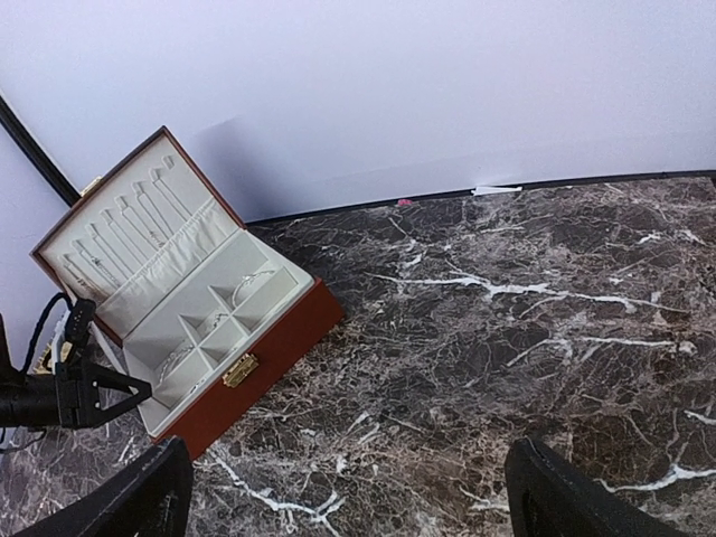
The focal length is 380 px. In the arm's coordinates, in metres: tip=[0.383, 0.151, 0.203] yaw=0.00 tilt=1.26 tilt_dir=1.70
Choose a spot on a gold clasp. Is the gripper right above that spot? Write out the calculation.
Gold clasp: at (237, 374)
Where the gripper would land: (454, 527)
Error right in the picture ≈ -0.170 m
Error up in the picture ≈ 0.140 m
Picture right, in the arm's axes = (cos(yaw), sin(yaw)) = (cos(0.00), sin(0.00)) = (1.000, 0.000)
Picture up, in the arm's axes = (-sin(yaw), cos(yaw)) = (0.000, 1.000)
Move = error right * picture right + error up * picture up = -0.170 * (1.000, 0.000) + 0.140 * (0.000, 1.000) = (-0.170, 0.140) m
Target = tip + move = (0.383, 0.151) + (-0.170, 0.140) = (0.213, 0.291) m
Distance to move = sqrt((-0.170)^2 + 0.140^2) = 0.220 m
Lined up (within 0.02 m)? 0.220 >= 0.02, so no
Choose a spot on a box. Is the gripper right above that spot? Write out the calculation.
Box: at (209, 313)
Where the gripper would land: (454, 527)
Error right in the picture ≈ -0.275 m
Error up in the picture ≈ 0.272 m
Picture right, in the arm's axes = (cos(yaw), sin(yaw)) = (cos(0.00), sin(0.00)) = (1.000, 0.000)
Picture up, in the arm's axes = (-sin(yaw), cos(yaw)) = (0.000, 1.000)
Move = error right * picture right + error up * picture up = -0.275 * (1.000, 0.000) + 0.272 * (0.000, 1.000) = (-0.275, 0.272) m
Target = tip + move = (0.383, 0.151) + (-0.275, 0.272) = (0.108, 0.423) m
Distance to move = sqrt((-0.275)^2 + 0.272^2) = 0.387 m
Lined up (within 0.02 m)? 0.387 >= 0.02, so no
